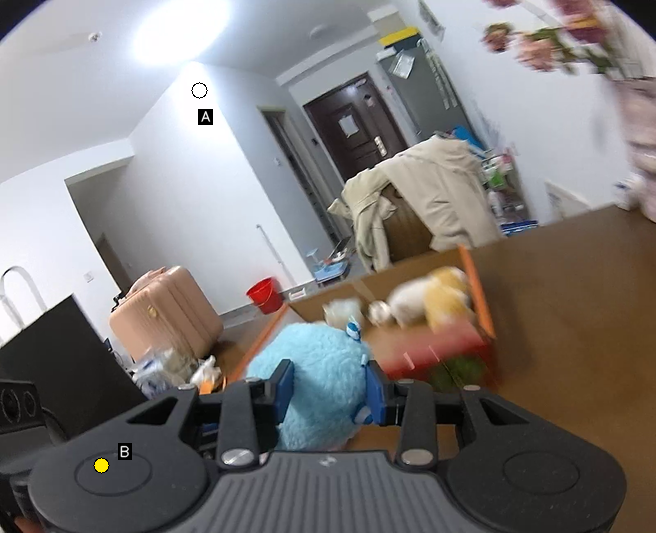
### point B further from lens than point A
No

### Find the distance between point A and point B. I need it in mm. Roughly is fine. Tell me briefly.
It's about 3321 millimetres.

